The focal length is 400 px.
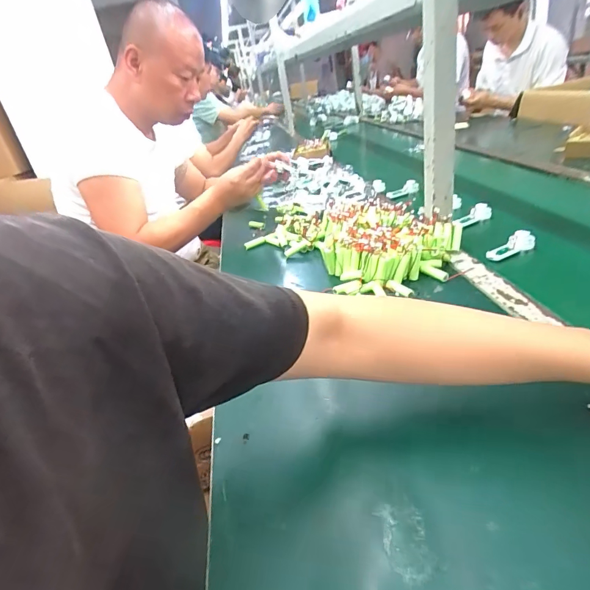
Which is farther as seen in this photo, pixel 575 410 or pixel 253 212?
pixel 253 212

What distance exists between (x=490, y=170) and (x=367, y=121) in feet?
4.543

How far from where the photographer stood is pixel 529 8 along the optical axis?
6.145ft

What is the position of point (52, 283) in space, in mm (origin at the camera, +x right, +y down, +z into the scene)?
(-121, -6, 199)

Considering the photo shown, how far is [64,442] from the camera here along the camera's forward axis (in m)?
0.201

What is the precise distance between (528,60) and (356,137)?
0.989m

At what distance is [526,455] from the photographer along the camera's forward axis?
353 millimetres

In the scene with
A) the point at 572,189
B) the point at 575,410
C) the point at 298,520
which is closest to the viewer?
the point at 298,520

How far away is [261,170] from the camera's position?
35.74 inches

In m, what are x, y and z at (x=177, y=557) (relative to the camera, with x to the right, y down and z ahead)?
(-0.092, 0.206, 0.312)

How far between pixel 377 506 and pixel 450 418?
12.4 centimetres

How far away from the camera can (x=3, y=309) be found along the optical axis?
0.601ft

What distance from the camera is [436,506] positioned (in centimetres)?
32.6

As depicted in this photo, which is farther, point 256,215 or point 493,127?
point 493,127

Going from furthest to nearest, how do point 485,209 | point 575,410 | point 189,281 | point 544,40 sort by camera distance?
point 544,40 → point 485,209 → point 575,410 → point 189,281

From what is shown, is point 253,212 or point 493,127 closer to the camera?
point 253,212

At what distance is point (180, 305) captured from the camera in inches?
9.77

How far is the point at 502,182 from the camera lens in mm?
1108

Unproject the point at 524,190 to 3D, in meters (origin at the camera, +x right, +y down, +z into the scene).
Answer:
(0.593, -0.269, 1.029)

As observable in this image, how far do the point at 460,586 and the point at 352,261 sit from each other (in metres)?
0.475

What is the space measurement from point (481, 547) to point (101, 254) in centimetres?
33.0

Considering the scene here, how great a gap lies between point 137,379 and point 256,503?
0.188 meters

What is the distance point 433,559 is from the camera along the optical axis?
0.958ft
